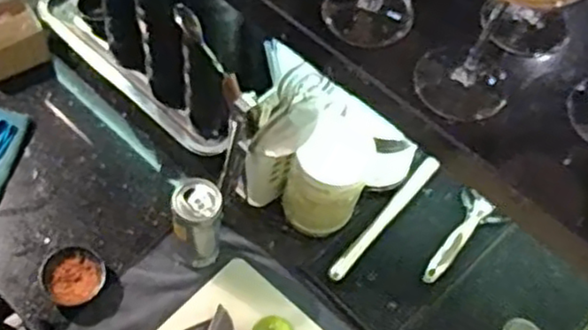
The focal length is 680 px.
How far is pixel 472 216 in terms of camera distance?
879mm

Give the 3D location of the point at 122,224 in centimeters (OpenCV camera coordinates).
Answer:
(-22.0, 7.6, 85.4)

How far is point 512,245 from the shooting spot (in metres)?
0.88

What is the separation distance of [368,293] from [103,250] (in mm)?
333

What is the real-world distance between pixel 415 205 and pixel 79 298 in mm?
436

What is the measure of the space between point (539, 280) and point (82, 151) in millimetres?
608

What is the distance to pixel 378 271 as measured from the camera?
84.7cm

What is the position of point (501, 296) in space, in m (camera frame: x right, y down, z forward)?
(0.247, 0.160, 0.850)

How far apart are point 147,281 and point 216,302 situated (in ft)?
0.29

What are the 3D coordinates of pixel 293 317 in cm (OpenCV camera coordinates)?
(-0.1, 18.0, 80.1)

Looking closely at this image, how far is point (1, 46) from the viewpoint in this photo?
0.90 meters

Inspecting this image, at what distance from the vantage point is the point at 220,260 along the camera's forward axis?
83.3 centimetres

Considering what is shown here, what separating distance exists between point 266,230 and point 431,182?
0.22 m

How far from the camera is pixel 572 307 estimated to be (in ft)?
2.84

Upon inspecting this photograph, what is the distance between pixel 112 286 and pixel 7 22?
1.286 feet

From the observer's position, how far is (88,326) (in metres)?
0.78

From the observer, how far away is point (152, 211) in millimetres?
867

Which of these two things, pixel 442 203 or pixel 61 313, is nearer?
pixel 61 313

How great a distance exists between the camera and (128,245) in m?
0.84

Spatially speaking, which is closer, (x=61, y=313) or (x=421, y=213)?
(x=61, y=313)
